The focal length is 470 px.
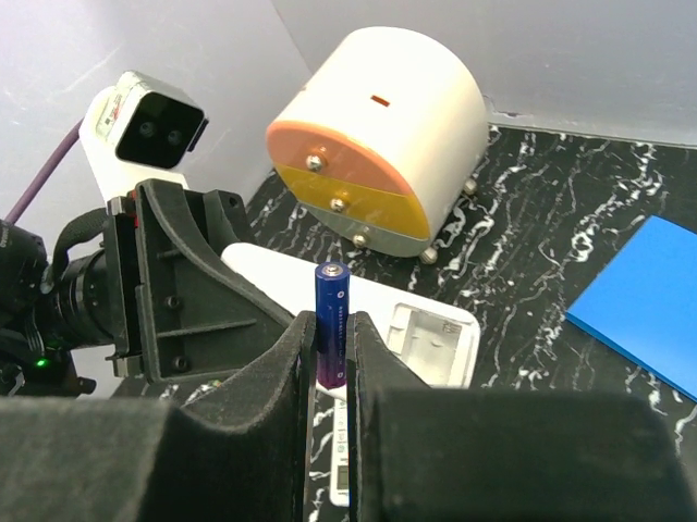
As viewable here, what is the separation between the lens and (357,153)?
1.588 ft

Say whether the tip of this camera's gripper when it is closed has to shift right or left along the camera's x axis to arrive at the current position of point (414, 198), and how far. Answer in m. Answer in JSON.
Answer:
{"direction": "right", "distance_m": 0.076}

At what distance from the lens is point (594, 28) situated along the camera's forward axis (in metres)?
0.57

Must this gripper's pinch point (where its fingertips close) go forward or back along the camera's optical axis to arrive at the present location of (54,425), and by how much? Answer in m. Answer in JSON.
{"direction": "back", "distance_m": 0.117}

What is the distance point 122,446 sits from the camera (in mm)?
33

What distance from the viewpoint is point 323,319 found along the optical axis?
0.14m

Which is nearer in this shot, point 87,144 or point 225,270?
point 225,270

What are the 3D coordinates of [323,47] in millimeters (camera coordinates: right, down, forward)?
(-43, -385, 852)

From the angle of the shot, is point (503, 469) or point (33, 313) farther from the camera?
point (33, 313)

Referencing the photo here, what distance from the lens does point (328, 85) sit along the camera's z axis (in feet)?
1.73

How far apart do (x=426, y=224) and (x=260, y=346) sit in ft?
1.17

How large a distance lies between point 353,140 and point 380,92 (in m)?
0.07

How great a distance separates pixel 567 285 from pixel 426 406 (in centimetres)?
58.8

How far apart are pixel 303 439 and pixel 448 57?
0.51m

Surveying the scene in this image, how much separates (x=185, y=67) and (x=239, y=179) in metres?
0.21

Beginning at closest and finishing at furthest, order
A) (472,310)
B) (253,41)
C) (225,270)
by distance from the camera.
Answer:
(225,270) < (472,310) < (253,41)

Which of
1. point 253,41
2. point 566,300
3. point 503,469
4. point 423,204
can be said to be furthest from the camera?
point 253,41

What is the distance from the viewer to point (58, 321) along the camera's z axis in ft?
0.89

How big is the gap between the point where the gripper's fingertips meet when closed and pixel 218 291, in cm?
9.5

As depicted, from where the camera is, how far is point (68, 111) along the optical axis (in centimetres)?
62.4

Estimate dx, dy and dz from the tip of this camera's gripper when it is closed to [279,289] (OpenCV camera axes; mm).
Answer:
(-27, -6, 71)

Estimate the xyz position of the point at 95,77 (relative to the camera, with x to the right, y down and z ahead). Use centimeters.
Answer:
(-34.0, -24.7, 63.8)

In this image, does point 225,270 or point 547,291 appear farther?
point 547,291

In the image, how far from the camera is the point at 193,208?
260 millimetres

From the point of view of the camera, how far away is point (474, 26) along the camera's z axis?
653mm

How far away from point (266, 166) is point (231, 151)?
84mm

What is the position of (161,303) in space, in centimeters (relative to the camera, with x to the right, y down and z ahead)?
(-8.9, 2.0, 22.6)
